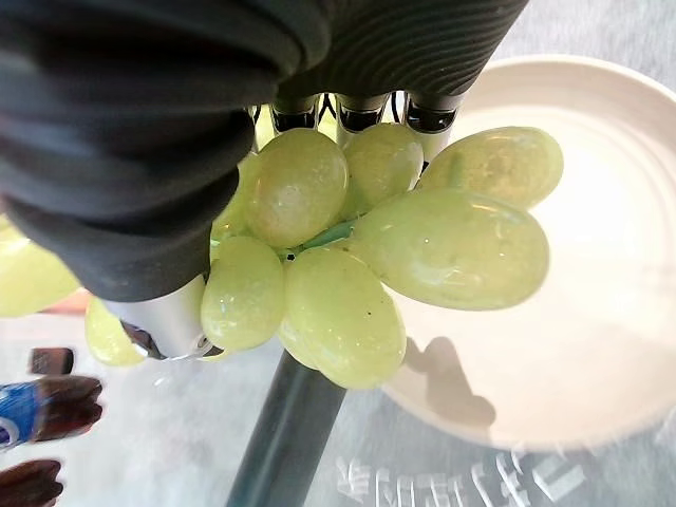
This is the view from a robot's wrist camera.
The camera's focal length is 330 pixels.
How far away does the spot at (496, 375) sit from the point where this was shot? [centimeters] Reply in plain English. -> Measured from the camera, the spot at (496, 375) is 18.3 cm away.
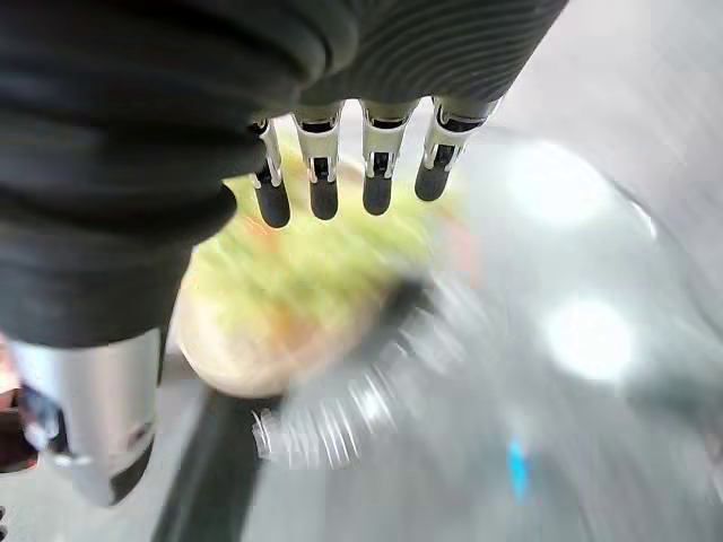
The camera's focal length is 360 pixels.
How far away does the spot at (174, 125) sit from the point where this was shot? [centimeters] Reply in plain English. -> Measured from the camera, the spot at (174, 125) is 4.6 cm away.
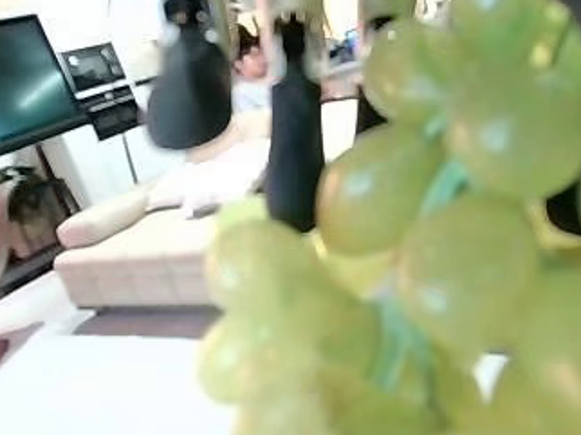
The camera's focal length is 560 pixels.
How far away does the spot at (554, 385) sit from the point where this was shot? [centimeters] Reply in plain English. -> Measured from the camera, the spot at (554, 385) is 7.0 cm away.
